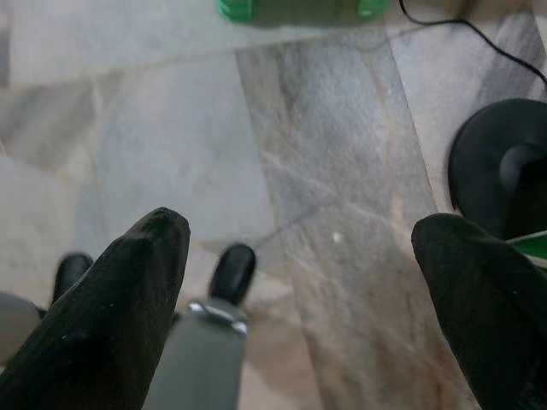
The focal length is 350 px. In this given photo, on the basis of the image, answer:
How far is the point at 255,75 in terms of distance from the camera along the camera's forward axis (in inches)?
27.21

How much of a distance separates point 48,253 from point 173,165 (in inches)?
11.29

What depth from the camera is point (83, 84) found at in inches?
26.62

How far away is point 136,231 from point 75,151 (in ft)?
2.263

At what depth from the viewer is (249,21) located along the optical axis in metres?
0.698

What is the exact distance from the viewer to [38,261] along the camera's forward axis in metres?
0.648

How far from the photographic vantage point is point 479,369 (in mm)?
72

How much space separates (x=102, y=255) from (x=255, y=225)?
59.8cm

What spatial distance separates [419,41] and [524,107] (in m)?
0.248

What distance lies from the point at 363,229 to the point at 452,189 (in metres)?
0.196

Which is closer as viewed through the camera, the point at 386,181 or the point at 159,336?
the point at 159,336

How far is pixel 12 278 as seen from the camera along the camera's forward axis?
644 millimetres

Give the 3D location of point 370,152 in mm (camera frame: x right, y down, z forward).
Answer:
(193, -100, 692)

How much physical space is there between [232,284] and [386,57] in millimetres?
546

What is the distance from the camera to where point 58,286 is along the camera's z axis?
0.614 m

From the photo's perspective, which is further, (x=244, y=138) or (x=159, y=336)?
(x=244, y=138)

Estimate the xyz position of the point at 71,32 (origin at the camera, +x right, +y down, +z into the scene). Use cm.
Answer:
(-40.2, -33.9, 68.3)

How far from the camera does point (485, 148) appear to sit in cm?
68.5

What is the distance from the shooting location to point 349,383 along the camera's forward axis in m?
0.664

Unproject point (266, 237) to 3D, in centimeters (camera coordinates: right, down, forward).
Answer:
(-1.5, 6.7, 67.1)
